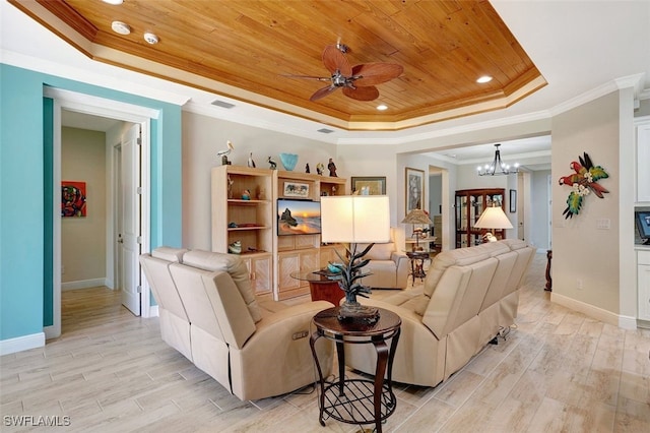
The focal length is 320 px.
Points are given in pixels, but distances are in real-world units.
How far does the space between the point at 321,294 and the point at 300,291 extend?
1.50 m

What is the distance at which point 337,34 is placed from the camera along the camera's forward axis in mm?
2908

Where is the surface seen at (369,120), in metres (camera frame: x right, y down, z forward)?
(0.78, -1.69, 5.60)

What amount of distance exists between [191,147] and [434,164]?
5.87m

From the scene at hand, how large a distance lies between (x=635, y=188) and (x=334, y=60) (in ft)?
12.3

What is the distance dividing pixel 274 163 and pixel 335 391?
3524 mm

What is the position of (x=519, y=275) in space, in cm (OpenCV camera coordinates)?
(195, 60, 320)

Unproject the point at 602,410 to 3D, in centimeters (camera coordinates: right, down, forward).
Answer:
(179, 124, 205)

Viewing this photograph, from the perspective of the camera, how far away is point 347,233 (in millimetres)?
1945

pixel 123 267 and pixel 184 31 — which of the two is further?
pixel 123 267

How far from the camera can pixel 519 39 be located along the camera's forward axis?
269 centimetres

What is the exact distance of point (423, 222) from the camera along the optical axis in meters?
5.60

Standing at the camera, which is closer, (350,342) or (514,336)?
(350,342)

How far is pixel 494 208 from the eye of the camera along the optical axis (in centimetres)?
394

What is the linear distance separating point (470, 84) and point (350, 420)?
162 inches

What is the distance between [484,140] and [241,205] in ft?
13.2

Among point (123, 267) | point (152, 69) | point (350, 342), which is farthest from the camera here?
point (123, 267)

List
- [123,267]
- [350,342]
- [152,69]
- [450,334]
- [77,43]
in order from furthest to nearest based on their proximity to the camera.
[123,267]
[152,69]
[77,43]
[450,334]
[350,342]

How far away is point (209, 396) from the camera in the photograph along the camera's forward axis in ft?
7.27

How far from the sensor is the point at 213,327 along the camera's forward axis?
209 centimetres

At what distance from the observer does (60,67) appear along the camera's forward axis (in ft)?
10.1

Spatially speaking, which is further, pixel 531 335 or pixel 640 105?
pixel 640 105

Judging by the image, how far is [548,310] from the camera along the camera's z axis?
4.08 meters
